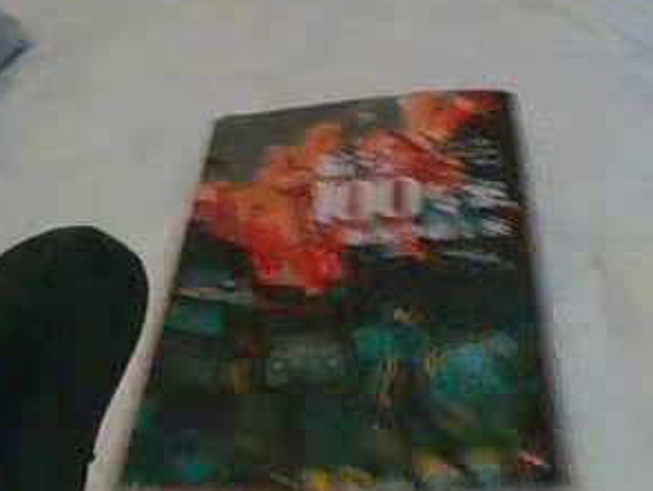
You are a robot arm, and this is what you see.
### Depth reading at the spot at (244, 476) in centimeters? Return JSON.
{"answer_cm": 29.0}

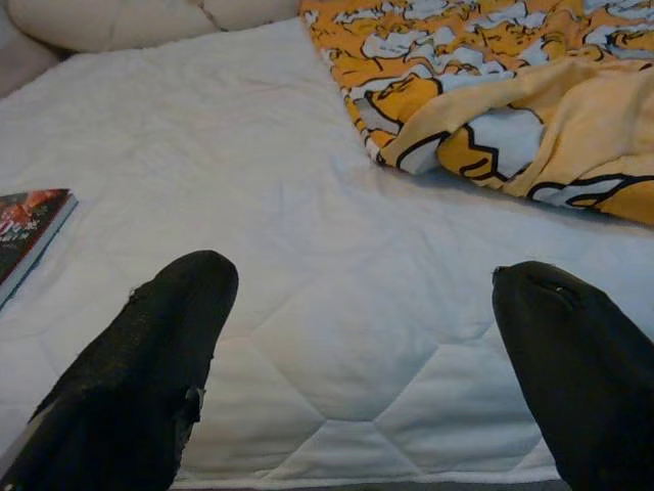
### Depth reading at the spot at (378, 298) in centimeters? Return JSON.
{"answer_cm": 35.2}

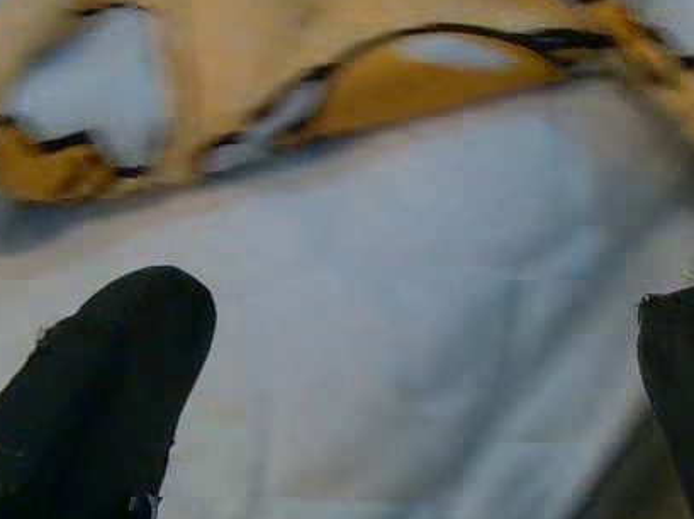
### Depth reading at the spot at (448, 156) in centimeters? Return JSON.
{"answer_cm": 33.1}

